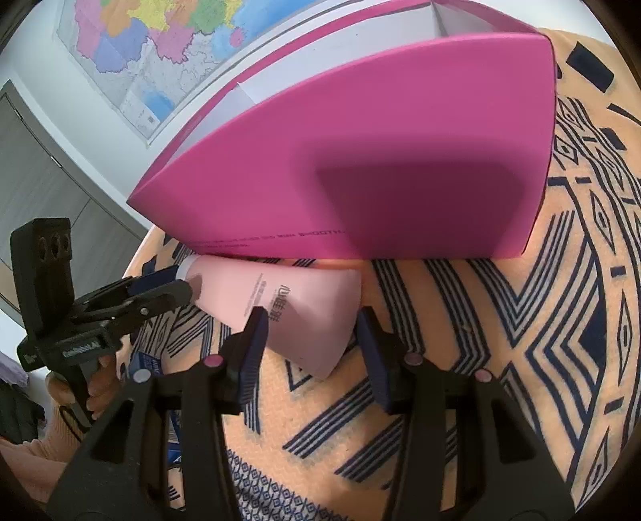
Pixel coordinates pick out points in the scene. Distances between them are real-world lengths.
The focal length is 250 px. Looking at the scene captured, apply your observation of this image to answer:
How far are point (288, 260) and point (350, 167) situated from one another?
105 millimetres

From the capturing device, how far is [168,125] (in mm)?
490

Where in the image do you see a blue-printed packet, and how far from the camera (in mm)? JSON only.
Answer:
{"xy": [148, 365], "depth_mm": 172}

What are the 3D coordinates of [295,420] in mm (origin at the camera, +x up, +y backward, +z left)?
(-89, -108, 8)

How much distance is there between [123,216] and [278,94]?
148.3cm

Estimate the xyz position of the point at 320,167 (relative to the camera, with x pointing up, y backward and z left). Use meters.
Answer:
(0.031, -0.087, -0.003)

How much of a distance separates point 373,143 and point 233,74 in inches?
16.00

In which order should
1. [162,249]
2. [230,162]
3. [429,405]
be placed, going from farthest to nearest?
[162,249], [230,162], [429,405]

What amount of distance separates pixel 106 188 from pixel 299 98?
1485 millimetres

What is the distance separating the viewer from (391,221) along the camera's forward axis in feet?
0.342

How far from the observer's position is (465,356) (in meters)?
0.085

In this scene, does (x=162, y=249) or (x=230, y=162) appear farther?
(x=162, y=249)

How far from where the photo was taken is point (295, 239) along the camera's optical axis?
14.6 centimetres

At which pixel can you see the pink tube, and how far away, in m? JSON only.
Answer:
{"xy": [289, 305], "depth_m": 0.132}

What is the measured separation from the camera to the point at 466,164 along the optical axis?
6.4cm

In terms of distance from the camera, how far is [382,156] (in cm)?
7.4

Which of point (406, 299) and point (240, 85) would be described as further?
point (240, 85)

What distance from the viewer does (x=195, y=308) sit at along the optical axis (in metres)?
0.208

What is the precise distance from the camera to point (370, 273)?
0.446 ft
